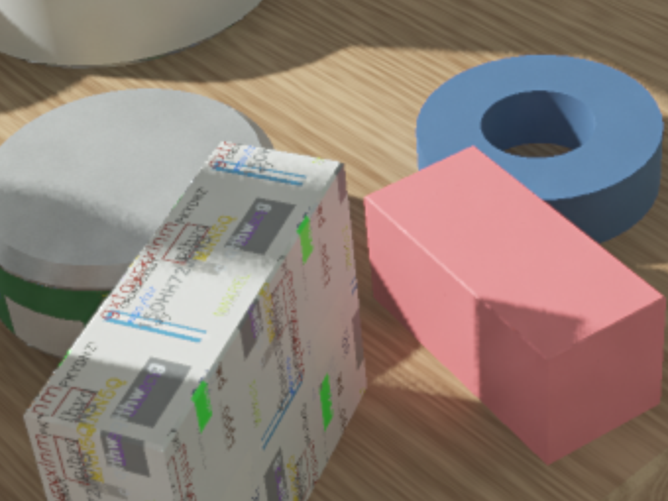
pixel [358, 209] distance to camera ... 0.48 meters
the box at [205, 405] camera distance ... 0.33 meters
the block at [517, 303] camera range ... 0.39 meters
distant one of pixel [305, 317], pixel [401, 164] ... pixel [401, 164]
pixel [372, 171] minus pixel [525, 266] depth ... 0.09 meters
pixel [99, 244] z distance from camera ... 0.42 meters
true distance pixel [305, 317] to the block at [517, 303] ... 0.05 meters
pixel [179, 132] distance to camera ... 0.46 meters
